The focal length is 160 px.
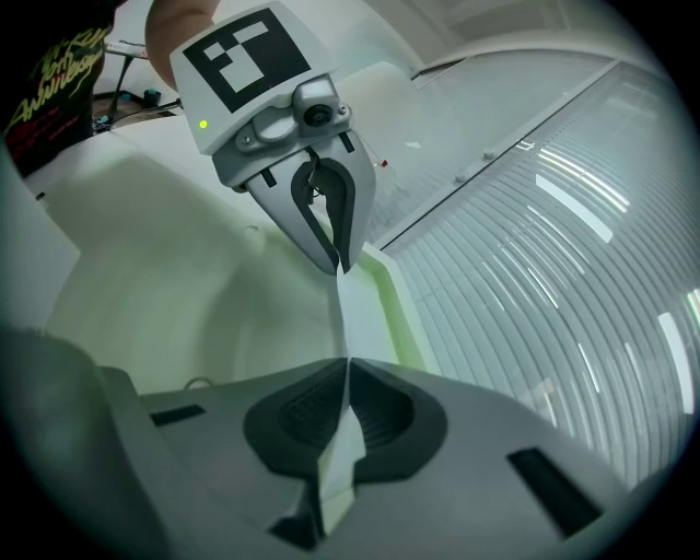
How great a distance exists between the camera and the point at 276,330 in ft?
0.472

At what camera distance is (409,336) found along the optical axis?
21.4cm

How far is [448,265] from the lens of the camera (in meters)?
0.276

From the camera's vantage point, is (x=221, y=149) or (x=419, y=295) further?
(x=419, y=295)

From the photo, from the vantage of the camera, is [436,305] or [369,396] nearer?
[369,396]

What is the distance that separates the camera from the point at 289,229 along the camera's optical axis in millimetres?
111

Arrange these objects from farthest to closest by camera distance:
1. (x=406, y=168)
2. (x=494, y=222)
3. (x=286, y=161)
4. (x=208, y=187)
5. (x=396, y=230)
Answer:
(x=406, y=168)
(x=396, y=230)
(x=494, y=222)
(x=208, y=187)
(x=286, y=161)

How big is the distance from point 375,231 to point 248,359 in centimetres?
42.1

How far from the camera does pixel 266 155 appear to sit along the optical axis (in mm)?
87

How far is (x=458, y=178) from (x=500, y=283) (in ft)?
0.748

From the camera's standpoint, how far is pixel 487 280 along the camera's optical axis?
0.714 ft

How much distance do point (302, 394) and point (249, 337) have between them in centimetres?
9.9

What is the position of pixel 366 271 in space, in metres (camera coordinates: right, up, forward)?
(0.031, 0.012, 0.289)

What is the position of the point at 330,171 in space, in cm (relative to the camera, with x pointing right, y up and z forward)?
(-1.4, 8.4, 11.6)

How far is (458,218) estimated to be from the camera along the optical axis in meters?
0.284

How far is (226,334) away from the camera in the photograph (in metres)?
0.123

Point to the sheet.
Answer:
(348,319)

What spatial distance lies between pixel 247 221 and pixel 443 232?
34.1 cm
